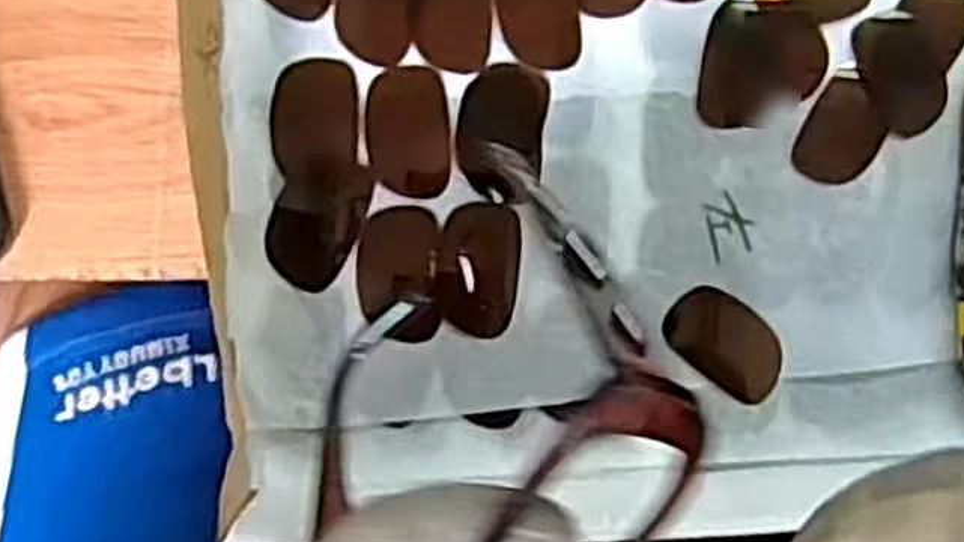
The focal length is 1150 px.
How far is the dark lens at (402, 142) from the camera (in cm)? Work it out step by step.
Endpoints: (405, 67), (411, 199)
Actual span ≈ 5.0 cm
Apparent span = √((411 - 405)² + (199 - 67)²) = 132 px
Distance from the camera = focal length × actual span / apparent span = 1150 × 5.0 / 132 = 43.6 cm
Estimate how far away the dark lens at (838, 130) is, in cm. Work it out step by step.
Endpoints: (861, 81), (807, 180)
Actual span ≈ 4.5 cm
Apparent span = √((861 - 807)² + (180 - 81)²) = 113 px
Distance from the camera = focal length × actual span / apparent span = 1150 × 4.5 / 113 = 45.8 cm
